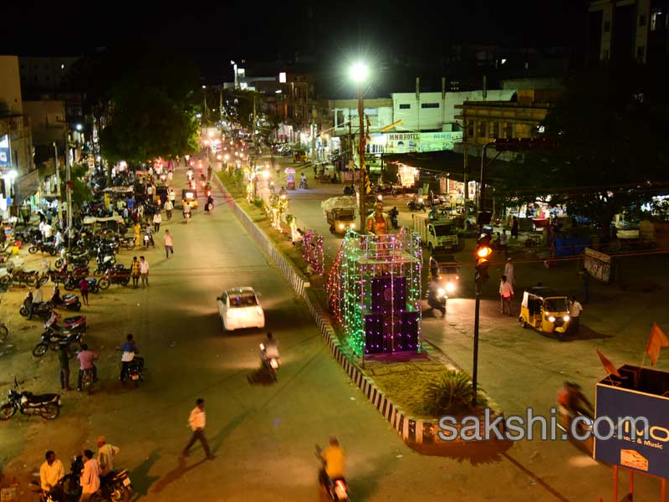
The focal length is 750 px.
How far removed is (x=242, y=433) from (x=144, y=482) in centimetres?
262

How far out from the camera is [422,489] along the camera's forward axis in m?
13.1

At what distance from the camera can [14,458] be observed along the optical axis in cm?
1443

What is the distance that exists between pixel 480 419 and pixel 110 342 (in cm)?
1163

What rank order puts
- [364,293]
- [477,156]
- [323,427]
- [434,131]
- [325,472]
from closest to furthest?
1. [325,472]
2. [323,427]
3. [364,293]
4. [477,156]
5. [434,131]

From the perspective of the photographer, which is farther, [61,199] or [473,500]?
[61,199]

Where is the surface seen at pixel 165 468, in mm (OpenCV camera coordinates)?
(-3181, 4091, 13956)

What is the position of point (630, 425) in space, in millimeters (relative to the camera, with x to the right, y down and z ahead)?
(4034, 2373, 10257)

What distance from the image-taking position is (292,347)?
21447 millimetres

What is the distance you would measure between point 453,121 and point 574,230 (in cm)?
3649

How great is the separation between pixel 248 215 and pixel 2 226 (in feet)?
47.3

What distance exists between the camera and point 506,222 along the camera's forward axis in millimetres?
40185

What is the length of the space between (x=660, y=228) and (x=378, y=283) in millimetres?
19345

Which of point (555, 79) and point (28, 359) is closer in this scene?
point (28, 359)

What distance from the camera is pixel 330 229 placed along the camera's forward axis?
41.8 metres

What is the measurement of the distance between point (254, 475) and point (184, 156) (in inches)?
2276

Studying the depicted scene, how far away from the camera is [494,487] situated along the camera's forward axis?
43.1ft

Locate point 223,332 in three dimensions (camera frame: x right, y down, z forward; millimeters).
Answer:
(-3412, 2509, 22914)

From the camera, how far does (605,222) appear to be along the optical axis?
109 feet

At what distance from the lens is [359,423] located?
16.0 m

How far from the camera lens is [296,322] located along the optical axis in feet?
78.7

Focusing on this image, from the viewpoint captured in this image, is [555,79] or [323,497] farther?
[555,79]

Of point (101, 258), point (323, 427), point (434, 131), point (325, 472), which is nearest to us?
point (325, 472)
